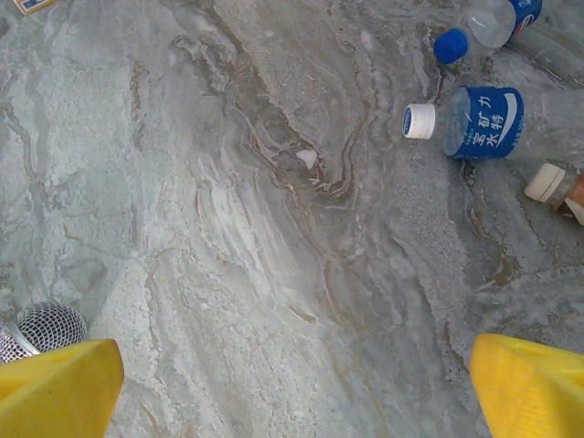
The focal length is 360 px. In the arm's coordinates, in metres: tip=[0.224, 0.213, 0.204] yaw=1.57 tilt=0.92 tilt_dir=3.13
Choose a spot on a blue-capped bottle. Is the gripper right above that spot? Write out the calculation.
Blue-capped bottle: pixel (488, 22)
Spot straight below the gripper: (292, 385)
Offset right in the image ≈ 0.208 m
Offset up in the image ≈ 0.337 m
Image right, in the arm's axes = (cos(yaw), sin(yaw)) = (cos(1.57), sin(1.57)) = (0.001, 1.000)
Image up, in the arm's axes = (-sin(yaw), cos(yaw)) = (-1.000, 0.001)
Move = offset right · image right + offset up · image up = 0.208 · (0.001, 1.000) + 0.337 · (-1.000, 0.001) = (-0.337, 0.208) m
Target = tip + move = (0.224, 0.213) + (-0.337, 0.208) = (-0.113, 0.421) m
Length of the move = √((-0.337)² + 0.208²) = 0.396 m
Lined up (within 0.02 m)? 0.396 ≥ 0.02, so no
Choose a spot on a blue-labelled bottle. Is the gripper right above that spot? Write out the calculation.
Blue-labelled bottle: pixel (479, 123)
Spot straight below the gripper: (292, 385)
Offset right in the image ≈ 0.156 m
Offset up in the image ≈ 0.191 m
Image right, in the arm's axes = (cos(yaw), sin(yaw)) = (cos(1.57), sin(1.57)) = (0.001, 1.000)
Image up, in the arm's axes = (-sin(yaw), cos(yaw)) = (-1.000, 0.001)
Move = offset right · image right + offset up · image up = 0.156 · (0.001, 1.000) + 0.191 · (-1.000, 0.001) = (-0.191, 0.156) m
Target = tip + move = (0.224, 0.213) + (-0.191, 0.156) = (0.033, 0.369) m
Length of the move = √((-0.191)² + 0.156²) = 0.247 m
Lined up (within 0.02 m)? 0.247 ≥ 0.02, so no
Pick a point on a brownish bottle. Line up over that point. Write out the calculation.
Brownish bottle: pixel (557, 187)
Spot straight below the gripper: (292, 385)
Offset right in the image ≈ 0.225 m
Offset up in the image ≈ 0.146 m
Image right, in the arm's axes = (cos(yaw), sin(yaw)) = (cos(1.57), sin(1.57)) = (0.001, 1.000)
Image up, in the arm's axes = (-sin(yaw), cos(yaw)) = (-1.000, 0.001)
Move = offset right · image right + offset up · image up = 0.225 · (0.001, 1.000) + 0.146 · (-1.000, 0.001) = (-0.146, 0.225) m
Target = tip + move = (0.224, 0.213) + (-0.146, 0.225) = (0.078, 0.438) m
Length of the move = √((-0.146)² + 0.225²) = 0.268 m
Already lined up (within 0.02 m)? 0.268 ≥ 0.02, so no
